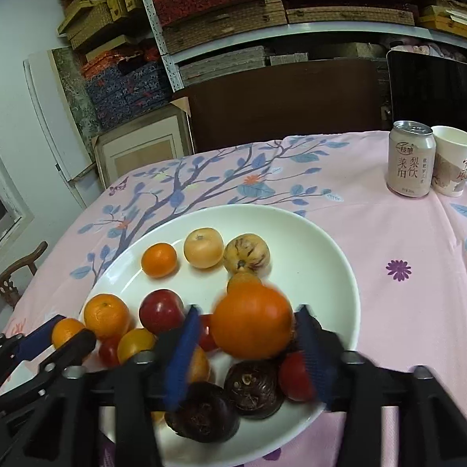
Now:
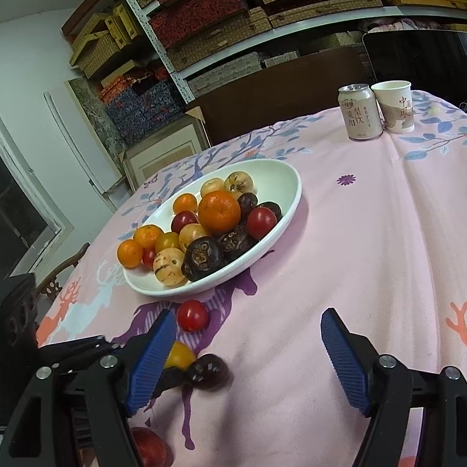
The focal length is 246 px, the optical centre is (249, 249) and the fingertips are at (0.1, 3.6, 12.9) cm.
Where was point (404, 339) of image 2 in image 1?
out of view
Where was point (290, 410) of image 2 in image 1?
out of view
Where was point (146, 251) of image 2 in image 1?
[104, 347]
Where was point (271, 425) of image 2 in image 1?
out of view
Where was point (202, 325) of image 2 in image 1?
out of view
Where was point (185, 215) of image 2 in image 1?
[162, 301]
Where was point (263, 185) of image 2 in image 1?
[281, 256]
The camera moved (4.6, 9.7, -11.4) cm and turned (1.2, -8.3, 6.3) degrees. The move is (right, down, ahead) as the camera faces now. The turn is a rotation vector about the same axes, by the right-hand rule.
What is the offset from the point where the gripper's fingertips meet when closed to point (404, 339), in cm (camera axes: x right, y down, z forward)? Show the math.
In image 1: out of view, so can't triangulate
Estimated depth ≈ 13.1 cm
Right of the camera ≈ 10.2 cm
Down from the camera ≈ 6.0 cm
Offset = (right, down, depth) − fingertips = (10.2, 6.0, 13.1) − (0.1, 3.6, 12.9) = (10.1, 2.4, 0.2) cm
Between the fingers? no
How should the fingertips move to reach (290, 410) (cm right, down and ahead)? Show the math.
In image 1: out of view, so can't triangulate
Estimated depth ≈ 13.6 cm
Right of the camera ≈ 2.7 cm
Down from the camera ≈ 10.7 cm
Offset = (right, down, depth) − fingertips = (2.7, 10.7, 13.6) − (0.1, 3.6, 12.9) = (2.6, 7.1, 0.7) cm
Between the fingers? no
